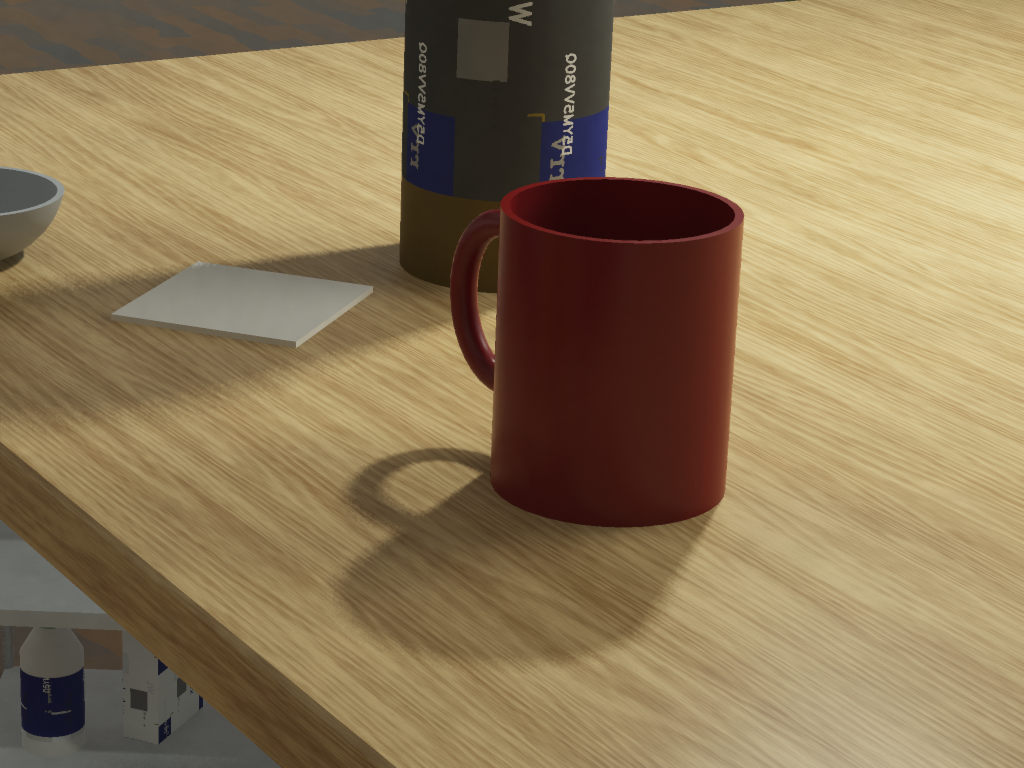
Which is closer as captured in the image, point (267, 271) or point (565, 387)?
point (565, 387)

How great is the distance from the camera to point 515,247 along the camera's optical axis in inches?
34.21

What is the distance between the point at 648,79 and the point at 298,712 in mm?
815

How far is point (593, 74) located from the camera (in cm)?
110.6

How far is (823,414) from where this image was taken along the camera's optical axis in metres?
0.992

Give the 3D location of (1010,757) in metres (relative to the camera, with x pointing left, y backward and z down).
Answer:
(-0.138, -0.733, 0.103)

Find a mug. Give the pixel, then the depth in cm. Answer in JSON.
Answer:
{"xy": [606, 346], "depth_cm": 85.9}

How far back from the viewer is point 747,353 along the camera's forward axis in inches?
41.57

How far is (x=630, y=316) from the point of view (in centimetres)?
85.5

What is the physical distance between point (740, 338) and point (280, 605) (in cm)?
32.1

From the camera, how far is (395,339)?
1.056m

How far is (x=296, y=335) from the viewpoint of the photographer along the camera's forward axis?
3.436ft

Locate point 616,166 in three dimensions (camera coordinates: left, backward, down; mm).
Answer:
(-52, -1325, -109)

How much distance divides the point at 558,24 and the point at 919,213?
258 millimetres

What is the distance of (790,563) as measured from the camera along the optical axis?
2.810ft

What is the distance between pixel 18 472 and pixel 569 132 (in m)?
0.302

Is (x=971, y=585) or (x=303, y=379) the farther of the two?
(x=303, y=379)

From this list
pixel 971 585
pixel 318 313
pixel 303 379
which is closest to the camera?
pixel 971 585
